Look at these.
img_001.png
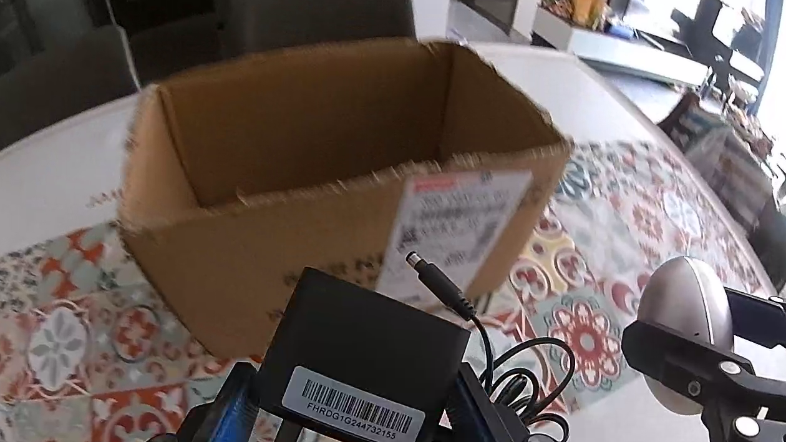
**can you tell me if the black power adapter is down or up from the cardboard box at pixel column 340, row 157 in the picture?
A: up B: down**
B

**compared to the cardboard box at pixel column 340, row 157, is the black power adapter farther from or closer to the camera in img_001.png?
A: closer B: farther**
A

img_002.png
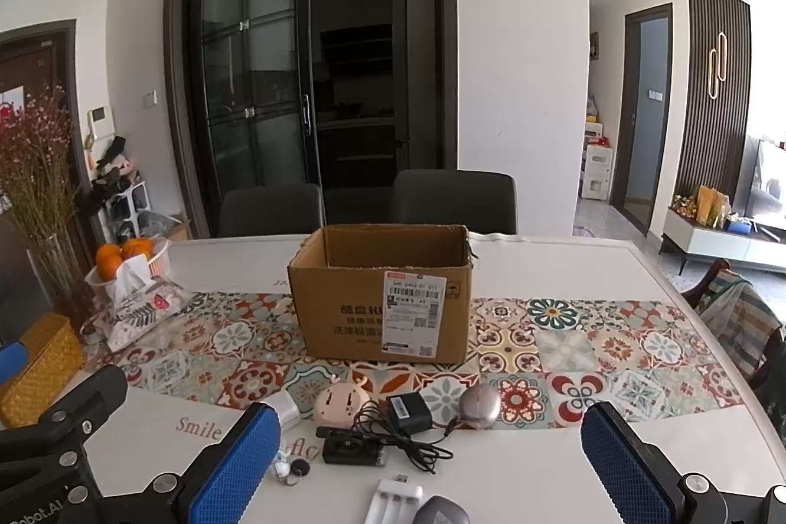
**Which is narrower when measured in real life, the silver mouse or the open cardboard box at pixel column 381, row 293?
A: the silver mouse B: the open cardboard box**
A

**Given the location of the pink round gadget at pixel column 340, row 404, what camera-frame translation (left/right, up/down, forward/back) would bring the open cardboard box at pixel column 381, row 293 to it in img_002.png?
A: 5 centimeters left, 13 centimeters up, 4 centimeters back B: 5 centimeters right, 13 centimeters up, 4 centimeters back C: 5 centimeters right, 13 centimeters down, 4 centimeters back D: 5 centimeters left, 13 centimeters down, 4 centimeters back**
D

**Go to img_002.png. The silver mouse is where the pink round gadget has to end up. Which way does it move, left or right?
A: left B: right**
B

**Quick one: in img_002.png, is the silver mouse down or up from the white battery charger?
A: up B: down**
A

